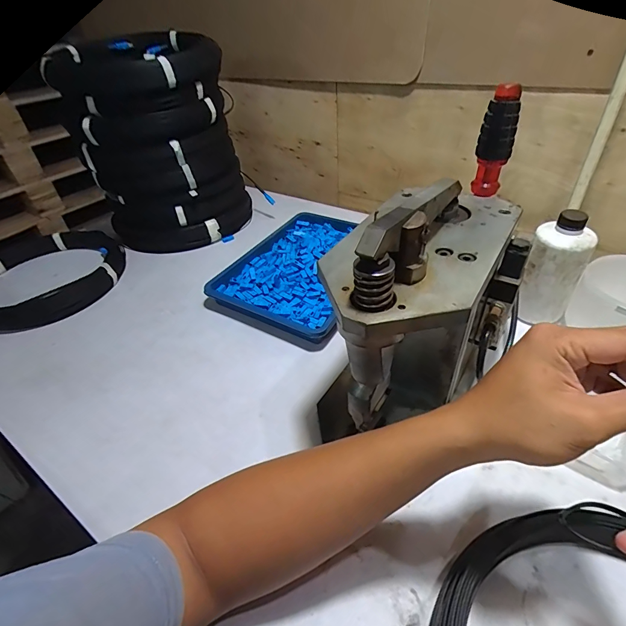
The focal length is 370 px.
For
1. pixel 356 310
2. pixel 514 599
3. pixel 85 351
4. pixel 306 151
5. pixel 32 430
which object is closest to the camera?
pixel 356 310

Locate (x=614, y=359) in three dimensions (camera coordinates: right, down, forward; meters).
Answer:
(0.174, 0.027, 0.212)

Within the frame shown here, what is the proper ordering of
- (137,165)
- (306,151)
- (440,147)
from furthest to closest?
(306,151), (440,147), (137,165)

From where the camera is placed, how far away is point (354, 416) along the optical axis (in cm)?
35.6

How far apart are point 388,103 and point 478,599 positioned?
2.785 feet

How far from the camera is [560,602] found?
309mm

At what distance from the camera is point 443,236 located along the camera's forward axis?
1.135 feet

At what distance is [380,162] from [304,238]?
0.313 meters

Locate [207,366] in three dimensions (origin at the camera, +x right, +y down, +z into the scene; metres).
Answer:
(-0.154, 0.078, 0.539)

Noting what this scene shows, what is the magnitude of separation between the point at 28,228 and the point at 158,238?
70.6cm

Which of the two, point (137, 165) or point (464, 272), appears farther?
point (137, 165)

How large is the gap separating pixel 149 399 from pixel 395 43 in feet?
2.580

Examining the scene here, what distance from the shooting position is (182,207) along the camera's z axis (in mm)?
726

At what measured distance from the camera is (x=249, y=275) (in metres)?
0.662

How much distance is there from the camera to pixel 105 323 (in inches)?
23.98

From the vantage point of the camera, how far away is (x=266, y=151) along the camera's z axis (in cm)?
104.9

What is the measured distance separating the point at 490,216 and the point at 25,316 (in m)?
0.684

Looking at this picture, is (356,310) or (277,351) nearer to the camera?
(356,310)

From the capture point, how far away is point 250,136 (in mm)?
1061

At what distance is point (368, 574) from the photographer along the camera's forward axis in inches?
13.07

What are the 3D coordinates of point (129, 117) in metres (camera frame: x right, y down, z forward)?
(-0.333, -0.355, 0.667)

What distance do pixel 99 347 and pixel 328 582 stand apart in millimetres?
465

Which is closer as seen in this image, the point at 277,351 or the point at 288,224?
the point at 277,351
